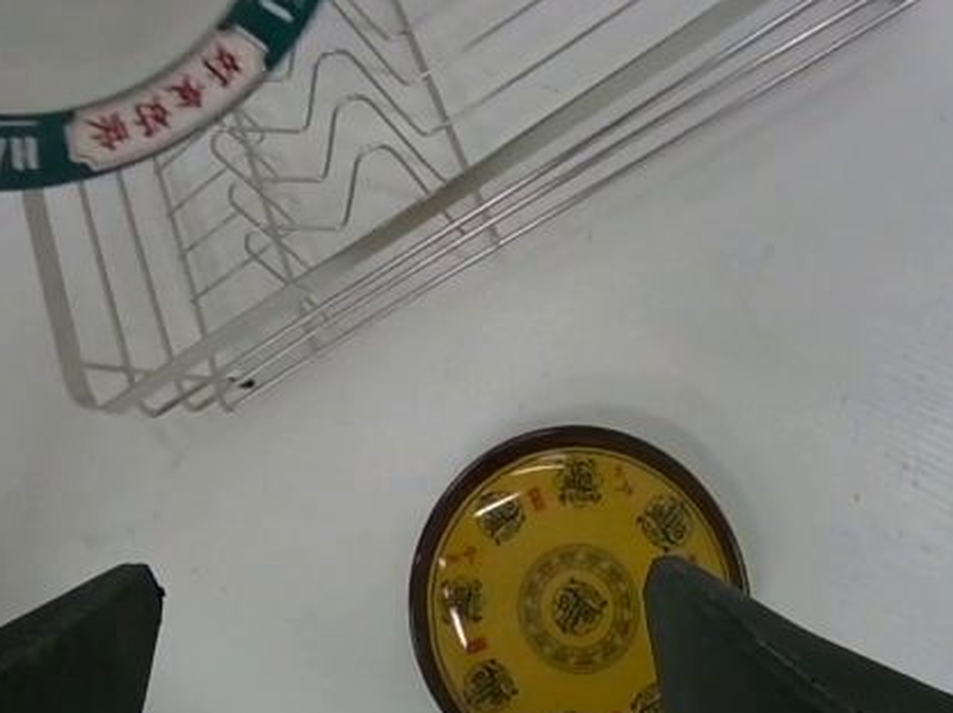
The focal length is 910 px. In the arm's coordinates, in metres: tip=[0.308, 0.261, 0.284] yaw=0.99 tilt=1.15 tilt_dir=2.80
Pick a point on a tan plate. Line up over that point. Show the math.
Tan plate: at (542, 545)
Spot straight below the gripper: (712, 621)
Offset right in the image: about -0.069 m
Offset up in the image: about 0.035 m
Image right, in the arm's axes = (cos(yaw), sin(yaw)) = (cos(0.99), sin(0.99)) = (0.549, 0.836)
Image up, in the arm's axes = (-sin(yaw), cos(yaw)) = (-0.836, 0.549)
Move = offset right * image right + offset up * image up = -0.069 * (0.549, 0.836) + 0.035 * (-0.836, 0.549) = (-0.067, -0.038) m
New position = tip + move = (0.308, 0.261) + (-0.067, -0.038) = (0.241, 0.223) m
Length of the move = sqrt((-0.067)^2 + (-0.038)^2) = 0.077 m
Lined up to begin with (within 0.02 m)? 0.077 >= 0.02, so no
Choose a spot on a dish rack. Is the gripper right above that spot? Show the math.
Dish rack: at (497, 60)
Spot straight below the gripper: (712, 621)
Offset right in the image: about -0.078 m
Offset up in the image: about 0.275 m
Image right, in the arm's axes = (cos(yaw), sin(yaw)) = (cos(0.99), sin(0.99)) = (0.549, 0.836)
Image up, in the arm's axes = (-sin(yaw), cos(yaw)) = (-0.836, 0.549)
Move = offset right * image right + offset up * image up = -0.078 * (0.549, 0.836) + 0.275 * (-0.836, 0.549) = (-0.273, 0.086) m
New position = tip + move = (0.308, 0.261) + (-0.273, 0.086) = (0.035, 0.347) m
Length of the move = sqrt((-0.273)^2 + 0.086^2) = 0.286 m
Lined up (within 0.02 m)? 0.286 >= 0.02, so no
